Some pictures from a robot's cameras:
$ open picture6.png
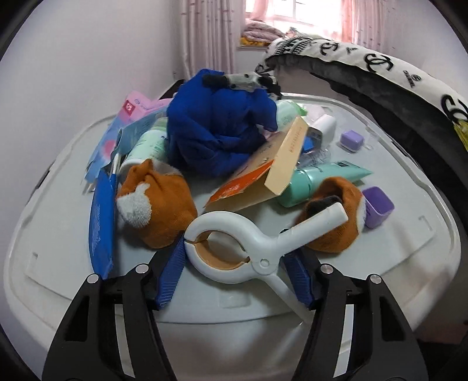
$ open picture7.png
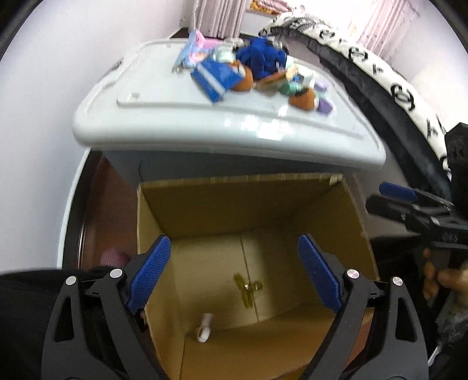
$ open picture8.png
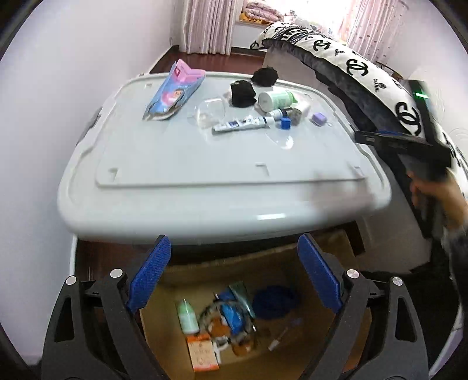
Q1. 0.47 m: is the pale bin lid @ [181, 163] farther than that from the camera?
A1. No

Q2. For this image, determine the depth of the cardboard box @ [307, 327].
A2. 0.387 m

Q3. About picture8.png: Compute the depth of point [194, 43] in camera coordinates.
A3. 1.449 m

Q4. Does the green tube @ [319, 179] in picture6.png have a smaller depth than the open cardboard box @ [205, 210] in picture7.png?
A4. Yes

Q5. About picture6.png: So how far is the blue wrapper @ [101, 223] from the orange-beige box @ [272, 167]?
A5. 0.106 m

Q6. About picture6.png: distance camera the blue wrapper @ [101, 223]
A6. 0.084 m

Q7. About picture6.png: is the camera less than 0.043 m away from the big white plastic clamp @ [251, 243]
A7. No

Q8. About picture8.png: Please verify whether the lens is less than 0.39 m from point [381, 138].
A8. Yes

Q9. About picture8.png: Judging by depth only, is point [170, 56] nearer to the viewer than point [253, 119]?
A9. No

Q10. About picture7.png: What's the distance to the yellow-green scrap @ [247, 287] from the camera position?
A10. 0.441 m

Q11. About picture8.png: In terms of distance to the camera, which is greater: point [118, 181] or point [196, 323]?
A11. Point [196, 323]

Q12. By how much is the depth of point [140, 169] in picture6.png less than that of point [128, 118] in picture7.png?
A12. 0.087 m

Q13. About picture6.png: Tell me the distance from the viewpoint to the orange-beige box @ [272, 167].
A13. 0.096 m

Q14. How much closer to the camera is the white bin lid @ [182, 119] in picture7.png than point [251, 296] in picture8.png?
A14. 0.240 m

